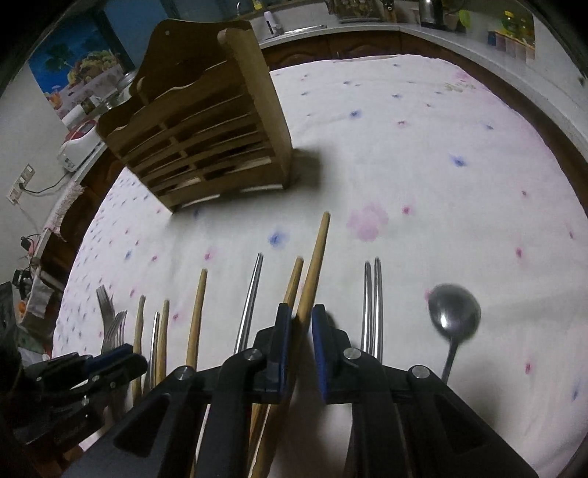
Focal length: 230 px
need distance the slatted wooden utensil holder at [206, 128] to the spoon at [454, 311]
[a] 33.3 cm [b] 20.4 cm
[b] 20.4 cm

Looking from the camera, how much further away is the spot at [205, 215] than the spoon at [454, 311]?
[a] 10.1 cm [b] 4.9 cm
[a] 10.1 cm

what is distance of the slatted wooden utensil holder at [206, 128] to the camera
[a] 28.7 cm [b] 3.4 cm [c] 14.1 cm [d] 6.9 cm
[c] 14.1 cm

How distant is the spot at [204, 368] from the spot at [283, 185]?
[a] 30.8 cm [b] 15.9 cm [c] 8.2 cm
[b] 15.9 cm

How much distance separates the camera from the spot at [469, 323]?
[a] 9.7 cm [b] 15.2 cm
[a] 9.7 cm

How far do you reckon the spot at [469, 323] is from the spot at [250, 94]?
[a] 32.2 cm [b] 19.3 cm
[b] 19.3 cm

For my depth test, please say which of the spot at [136, 274] and the spot at [155, 146] is the farther object.
[a] the spot at [136, 274] [b] the spot at [155, 146]
[a] the spot at [136, 274]

Camera-to-spot at [250, 94] range?
[a] 11.9 cm [b] 45.8 cm [c] 18.6 cm [d] 29.2 cm
[a] 11.9 cm

